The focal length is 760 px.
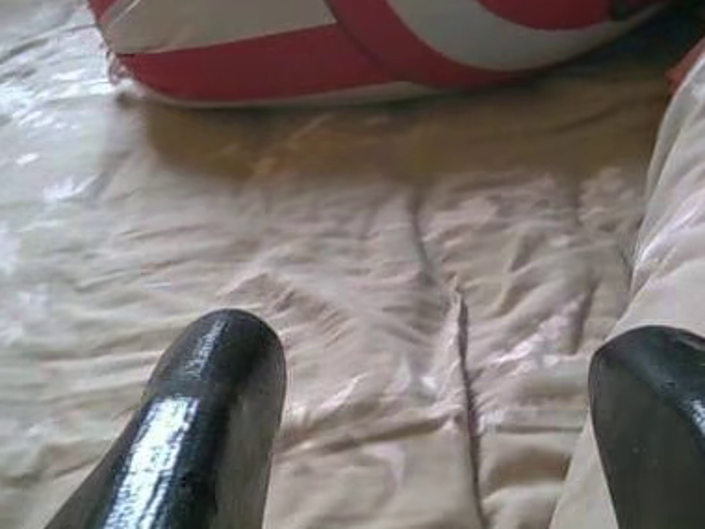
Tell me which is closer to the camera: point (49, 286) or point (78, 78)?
point (49, 286)

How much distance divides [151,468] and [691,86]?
2.040 feet

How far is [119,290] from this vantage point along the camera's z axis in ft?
2.006

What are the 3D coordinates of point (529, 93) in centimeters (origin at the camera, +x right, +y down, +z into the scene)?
(17.9, -17.2, 75.9)

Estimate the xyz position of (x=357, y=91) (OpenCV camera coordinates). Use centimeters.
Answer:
(0.4, -17.1, 75.7)

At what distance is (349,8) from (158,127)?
25.7 cm

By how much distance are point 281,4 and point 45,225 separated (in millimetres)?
298

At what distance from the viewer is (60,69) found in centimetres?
97.2

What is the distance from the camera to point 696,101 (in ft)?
1.864

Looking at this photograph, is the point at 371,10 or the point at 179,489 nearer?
the point at 179,489

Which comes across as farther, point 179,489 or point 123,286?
point 123,286

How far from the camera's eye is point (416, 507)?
1.349 feet

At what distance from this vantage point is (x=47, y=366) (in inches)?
21.61

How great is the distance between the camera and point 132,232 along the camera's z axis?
2.211 ft

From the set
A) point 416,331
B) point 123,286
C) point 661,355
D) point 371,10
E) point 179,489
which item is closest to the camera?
point 179,489

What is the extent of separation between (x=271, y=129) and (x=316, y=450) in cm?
42.2

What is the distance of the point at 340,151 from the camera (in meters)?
0.739

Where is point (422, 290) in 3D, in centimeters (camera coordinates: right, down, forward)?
(5.2, 2.0, 56.5)

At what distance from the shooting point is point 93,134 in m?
0.828

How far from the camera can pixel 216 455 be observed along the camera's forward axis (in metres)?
0.067

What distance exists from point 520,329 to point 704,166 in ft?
0.537

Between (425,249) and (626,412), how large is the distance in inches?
20.28

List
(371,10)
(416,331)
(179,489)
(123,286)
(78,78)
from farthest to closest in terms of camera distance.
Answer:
(78,78)
(371,10)
(123,286)
(416,331)
(179,489)
